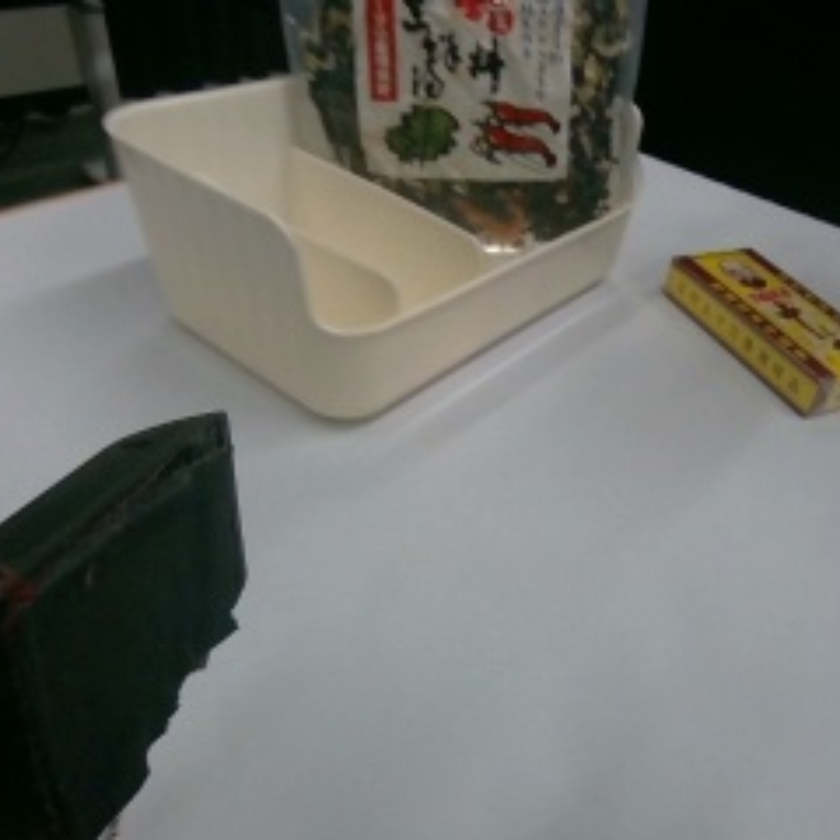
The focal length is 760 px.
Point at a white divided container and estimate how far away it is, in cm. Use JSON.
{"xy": [344, 292], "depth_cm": 30.3}
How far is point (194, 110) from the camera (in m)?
0.326
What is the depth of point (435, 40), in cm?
33.6
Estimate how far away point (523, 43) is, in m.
0.339
